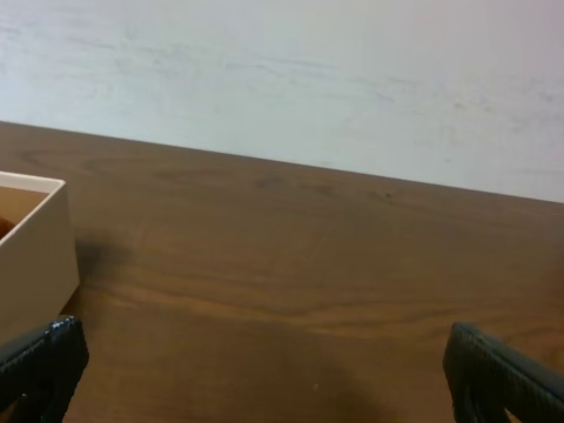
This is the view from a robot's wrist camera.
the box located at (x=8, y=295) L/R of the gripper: left
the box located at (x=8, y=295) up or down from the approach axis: down
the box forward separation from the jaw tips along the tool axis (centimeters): 11
